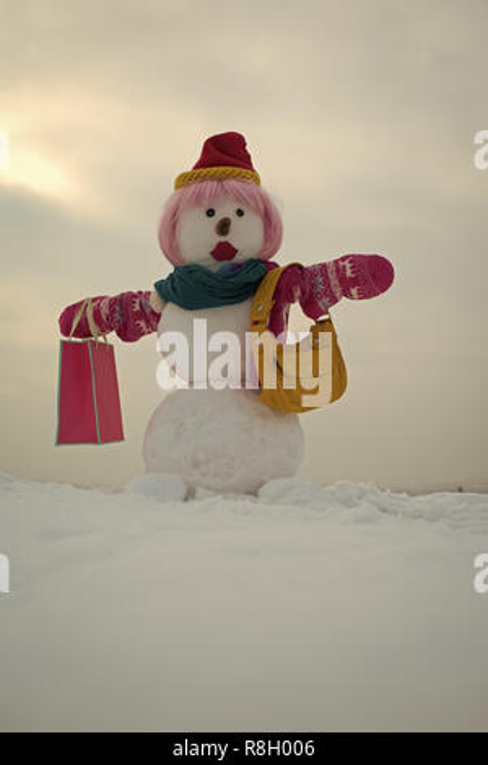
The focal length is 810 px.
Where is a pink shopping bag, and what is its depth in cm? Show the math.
Pixel: (88, 394)
Edges: (74, 323), (90, 443)
Size in pixels = sqrt((90 - 74)^2 + (443 - 323)^2) = 121 px
Physical size: about 37.7 cm
Distance = focal length * physical size / size in pixels = 810 * 37.7 / 121 = 252.4 cm
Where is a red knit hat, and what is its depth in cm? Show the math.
Pixel: (222, 161)
Edges: (174, 181), (248, 152)
Size in pixels = sqrt((248 - 174)^2 + (181 - 152)^2) = 79 px
Physical size: about 23.9 cm
Distance = focal length * physical size / size in pixels = 810 * 23.9 / 79 = 245.1 cm
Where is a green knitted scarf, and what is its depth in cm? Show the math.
Pixel: (212, 285)
Edges: (158, 292), (264, 275)
Size in pixels = sqrt((264 - 158)^2 + (292 - 275)^2) = 107 px
Physical size: about 31.1 cm
Distance = focal length * physical size / size in pixels = 810 * 31.1 / 107 = 235.4 cm
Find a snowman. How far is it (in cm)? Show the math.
Pixel: (220, 311)
Edges: (204, 490), (243, 135)
Size in pixels = sqrt((243 - 204)^2 + (490 - 135)^2) = 357 px
Physical size: about 104.5 cm
Distance = focal length * physical size / size in pixels = 810 * 104.5 / 357 = 237.1 cm
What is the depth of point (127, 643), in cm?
123.2
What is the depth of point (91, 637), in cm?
124.5
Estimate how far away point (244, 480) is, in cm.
227.7
